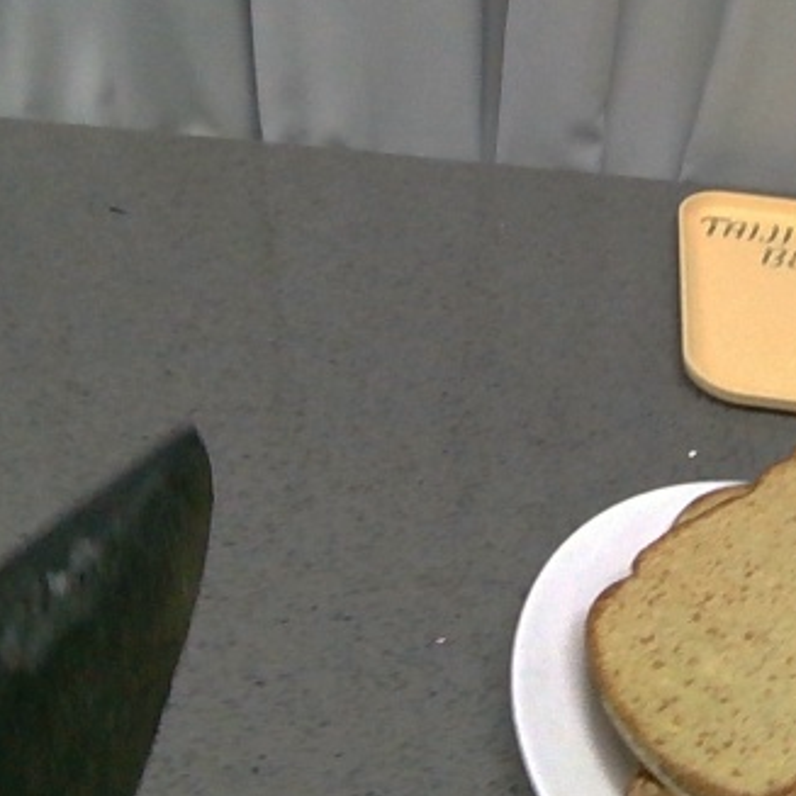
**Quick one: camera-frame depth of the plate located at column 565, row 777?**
323 mm

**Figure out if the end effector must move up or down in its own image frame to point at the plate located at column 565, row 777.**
down

